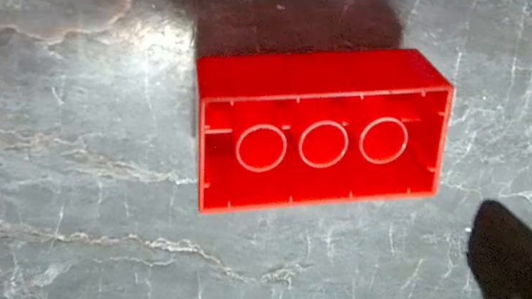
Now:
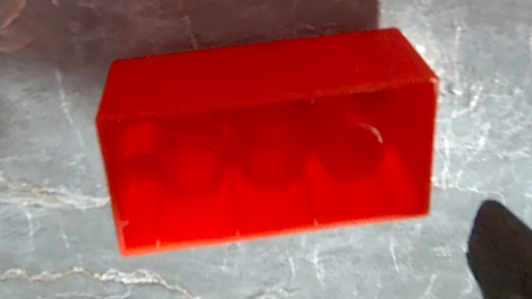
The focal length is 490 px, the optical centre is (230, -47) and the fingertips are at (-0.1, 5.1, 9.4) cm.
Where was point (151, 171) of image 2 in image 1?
[229, 145]
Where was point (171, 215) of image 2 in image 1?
[241, 182]
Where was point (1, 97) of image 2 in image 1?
[97, 81]
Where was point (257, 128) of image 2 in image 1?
[313, 117]
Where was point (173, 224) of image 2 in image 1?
[242, 190]
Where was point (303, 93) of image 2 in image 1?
[355, 91]
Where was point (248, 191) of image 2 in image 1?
[302, 167]
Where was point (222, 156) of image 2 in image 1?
[284, 137]
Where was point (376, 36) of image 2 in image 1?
[406, 53]
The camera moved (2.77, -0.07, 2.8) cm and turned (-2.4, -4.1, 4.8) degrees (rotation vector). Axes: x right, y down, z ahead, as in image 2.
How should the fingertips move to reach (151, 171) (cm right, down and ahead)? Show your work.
Same point in image 1: (229, 145)
Lens distortion: small
Without the rotation = (229, 145) rotated by (2.4, 4.1, -4.8) degrees = (279, 120)
Shift in x = 279 - 151 = 128 px
Pixels from centre = 279 - 230 = 49 px
Depth = (focal length · move right - pixels from centre · move ahead) / shift = (490 · 2.77 - 49 · 2.8) / 128 = (1357.3 - 137.2) / 128 = 1220.1 / 128 = 9.5 cm
Right of the camera ≈ -1.5 cm
Down from the camera ≈ 4.0 cm
Offset = (right, down, depth) - fingertips = (-1.5, 4.0, 9.5) - (-0.1, 5.1, 9.4) = (-1.4, -1.1, 0.1) cm
Between the fingers? maybe
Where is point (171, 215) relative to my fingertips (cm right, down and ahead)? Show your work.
Same point in image 1: (241, 182)
Lens distortion: small
Without the rotation = (241, 182) rotated by (2.4, 4.1, -4.8) degrees = (294, 156)
Shift in x = 294 - 171 = 123 px
Pixels from centre = 294 - 230 = 64 px
Depth = (focal length · move right - pixels from centre · move ahead) / shift = (490 · 2.77 - 64 · 2.8) / 123 = (1357.3 - 179.2) / 123 = 1178.1 / 123 = 9.6 cm
Right of the camera ≈ -1.2 cm
Down from the camera ≈ 4.8 cm
Offset = (right, down, depth) - fingertips = (-1.2, 4.8, 9.6) - (-0.1, 5.1, 9.4) = (-1.1, -0.3, 0.2) cm
Between the fingers? yes
